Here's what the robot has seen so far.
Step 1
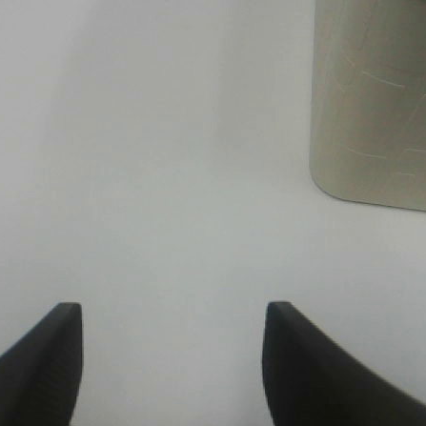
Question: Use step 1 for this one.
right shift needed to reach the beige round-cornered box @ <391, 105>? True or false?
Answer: true

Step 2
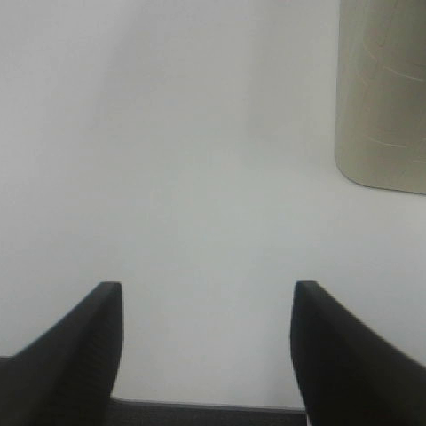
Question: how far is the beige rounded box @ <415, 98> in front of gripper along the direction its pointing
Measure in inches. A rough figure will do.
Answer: 7

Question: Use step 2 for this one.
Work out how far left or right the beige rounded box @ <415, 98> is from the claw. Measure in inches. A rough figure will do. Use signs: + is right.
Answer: 5

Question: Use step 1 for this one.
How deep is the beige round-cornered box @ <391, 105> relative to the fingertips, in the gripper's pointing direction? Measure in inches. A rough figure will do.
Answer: 7

